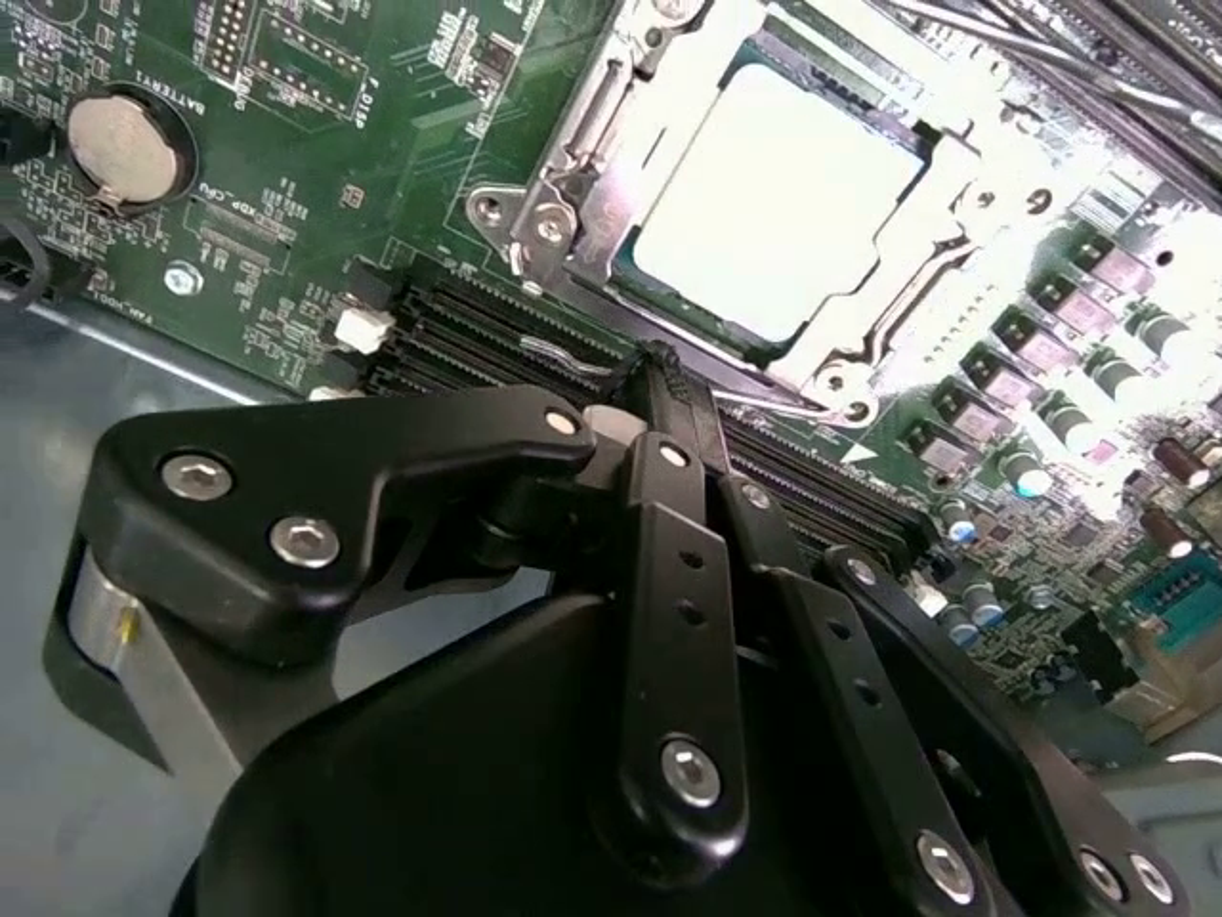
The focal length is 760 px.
Q1. If the picture were gradually cropped from its right side, which of the coin battery near column 132, row 146 or the cpu would survive longer?
A1. the coin battery

Q2. Dragging the mouse pointer from the cpu to the motherboard socket in this image, which way would it move, left or right?
A2. left

Q3. If someone blew on the coin battery near column 132, row 146 from the side facing the middle of the photo, which way would it drift in the image, right or left?
A3. left

